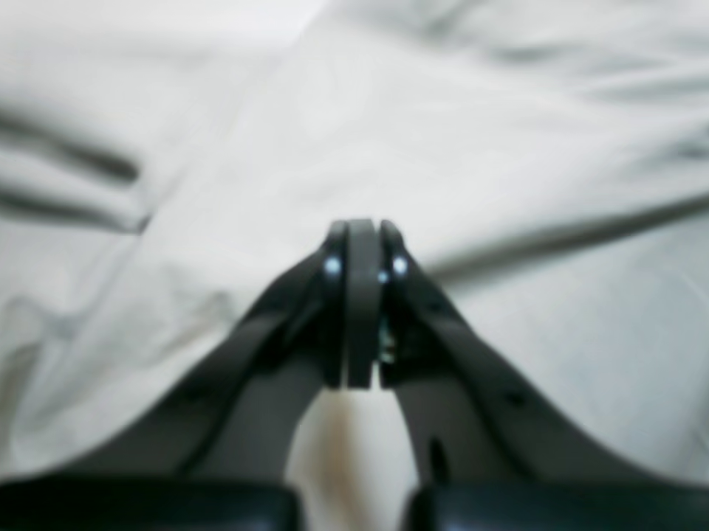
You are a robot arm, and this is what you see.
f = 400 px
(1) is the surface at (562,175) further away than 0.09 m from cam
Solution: Yes
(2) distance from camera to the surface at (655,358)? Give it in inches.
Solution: Approx. 8.2 in
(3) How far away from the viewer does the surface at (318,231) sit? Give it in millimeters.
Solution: Approx. 198 mm
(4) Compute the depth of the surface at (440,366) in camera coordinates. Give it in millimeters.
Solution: Approx. 76 mm
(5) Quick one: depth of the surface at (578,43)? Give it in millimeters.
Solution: Approx. 213 mm
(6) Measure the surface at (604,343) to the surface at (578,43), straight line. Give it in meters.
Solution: Approx. 0.160 m
